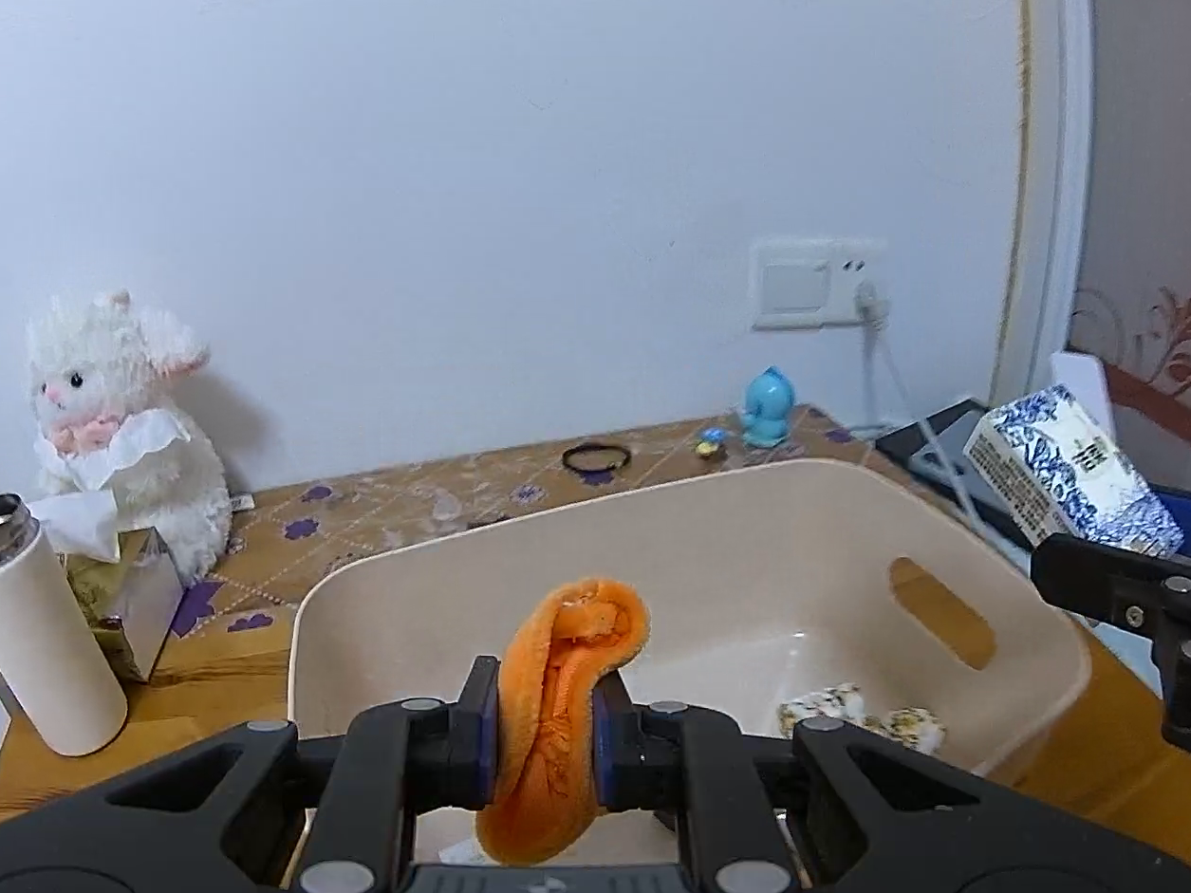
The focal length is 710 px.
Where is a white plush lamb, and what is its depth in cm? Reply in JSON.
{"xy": [105, 362], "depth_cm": 42.5}
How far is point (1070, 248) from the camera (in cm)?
66.7
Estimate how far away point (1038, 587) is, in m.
0.147
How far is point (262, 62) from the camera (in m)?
0.438
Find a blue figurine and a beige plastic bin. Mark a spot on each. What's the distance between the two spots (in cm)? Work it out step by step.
Blue figurine: pixel (770, 396), depth ≈ 61.8 cm
Beige plastic bin: pixel (759, 571), depth ≈ 39.1 cm
Offset across the image ≈ 15.9 cm
Depth offset = 61.8 - 39.1 = 22.7 cm
Straight-line distance = sqrt(offset across the image^2 + depth offset^2) = sqrt(15.9^2 + 22.7^2) = 27.7 cm
